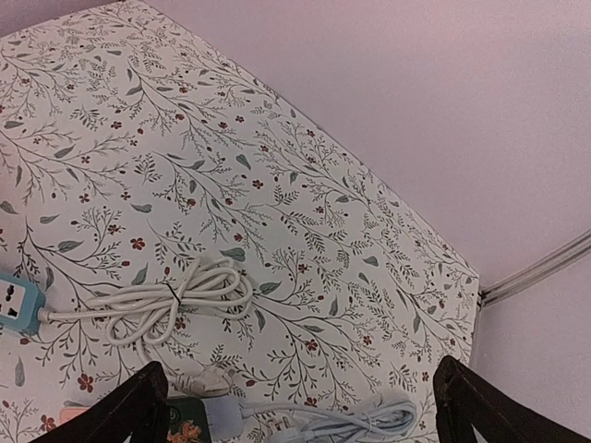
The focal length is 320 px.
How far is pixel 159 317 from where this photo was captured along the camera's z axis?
11.86 inches

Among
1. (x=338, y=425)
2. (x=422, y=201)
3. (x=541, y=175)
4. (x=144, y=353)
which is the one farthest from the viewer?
(x=422, y=201)

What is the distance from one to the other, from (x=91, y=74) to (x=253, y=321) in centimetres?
48.3

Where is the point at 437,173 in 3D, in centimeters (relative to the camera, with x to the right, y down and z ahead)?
(26.7, -8.6, 55.7)

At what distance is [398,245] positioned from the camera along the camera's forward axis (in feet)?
1.798

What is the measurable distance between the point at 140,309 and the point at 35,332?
12.0 centimetres

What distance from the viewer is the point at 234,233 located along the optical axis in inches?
15.91

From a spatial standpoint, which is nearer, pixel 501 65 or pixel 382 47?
pixel 501 65

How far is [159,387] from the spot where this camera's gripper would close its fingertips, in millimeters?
47

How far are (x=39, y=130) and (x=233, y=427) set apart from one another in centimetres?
45.4

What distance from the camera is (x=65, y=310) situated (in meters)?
0.256

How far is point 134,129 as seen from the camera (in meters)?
0.412

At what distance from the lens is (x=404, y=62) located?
1.525 ft

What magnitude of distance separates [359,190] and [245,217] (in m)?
0.244

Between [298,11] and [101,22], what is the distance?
435 millimetres

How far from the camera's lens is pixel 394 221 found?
579mm

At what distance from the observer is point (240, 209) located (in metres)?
0.430

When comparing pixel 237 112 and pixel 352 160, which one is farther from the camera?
pixel 352 160

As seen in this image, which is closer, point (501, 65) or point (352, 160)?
point (501, 65)

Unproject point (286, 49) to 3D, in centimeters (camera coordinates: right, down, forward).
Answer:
(-2.0, -33.0, 55.1)

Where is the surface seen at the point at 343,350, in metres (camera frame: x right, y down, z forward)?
(0.062, 0.172, 0.387)

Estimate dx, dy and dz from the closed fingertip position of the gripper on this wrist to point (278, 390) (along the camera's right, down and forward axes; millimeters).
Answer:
(-23, 142, 228)

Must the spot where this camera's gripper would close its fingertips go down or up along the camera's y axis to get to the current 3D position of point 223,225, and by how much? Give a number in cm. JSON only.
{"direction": "up", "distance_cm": 4.4}

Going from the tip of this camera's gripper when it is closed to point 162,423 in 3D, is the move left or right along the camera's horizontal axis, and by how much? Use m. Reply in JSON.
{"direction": "left", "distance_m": 0.046}

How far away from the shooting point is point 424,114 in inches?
19.83

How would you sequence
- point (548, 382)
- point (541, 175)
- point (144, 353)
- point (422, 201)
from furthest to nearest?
point (422, 201)
point (541, 175)
point (548, 382)
point (144, 353)

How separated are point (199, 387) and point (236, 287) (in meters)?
0.129
